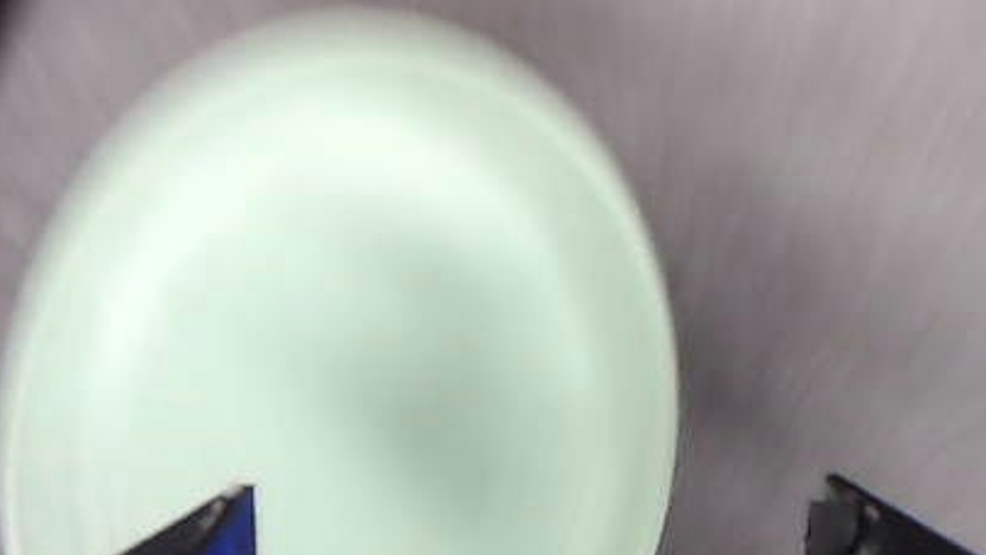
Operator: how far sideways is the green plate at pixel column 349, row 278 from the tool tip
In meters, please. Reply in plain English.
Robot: The left-right offset of the green plate with respect to the end effector is 0.050 m to the left.
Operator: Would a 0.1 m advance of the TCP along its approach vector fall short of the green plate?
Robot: Yes
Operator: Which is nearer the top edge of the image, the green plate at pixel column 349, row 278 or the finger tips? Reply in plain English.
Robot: The green plate at pixel column 349, row 278 is nearer the top of the image than the finger tips.
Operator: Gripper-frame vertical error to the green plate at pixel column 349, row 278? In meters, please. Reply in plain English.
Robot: The up/down move of the end effector in its own frame that lines it up with the green plate at pixel column 349, row 278 is 0.029 m down.
